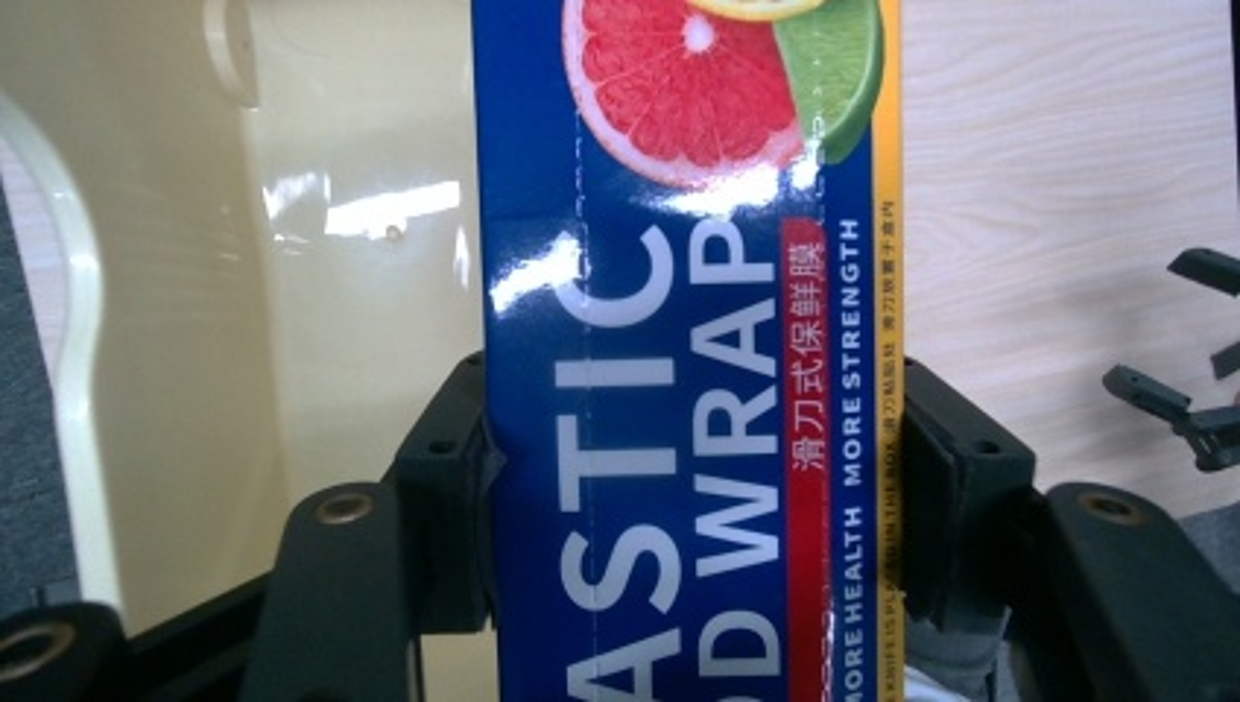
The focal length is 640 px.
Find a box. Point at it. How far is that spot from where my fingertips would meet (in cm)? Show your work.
Where the fingertips would meet: pixel (674, 393), depth: about 11.4 cm
Box: pixel (691, 124), depth: about 8.0 cm
Ahead = object depth - fingertip depth = 8.0 - 11.4 = -3.4 cm
Right of the fingertips: about -0.1 cm
Down from the fingertips: about -3.6 cm
Total distance = sqrt(ahead^2 + right^2 + down^2) = sqrt((-3.4)^2 + (-0.1)^2 + (-3.6)^2) = 5.0 cm
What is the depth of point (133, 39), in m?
0.25
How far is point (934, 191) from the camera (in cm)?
42.5
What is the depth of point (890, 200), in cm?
8.1
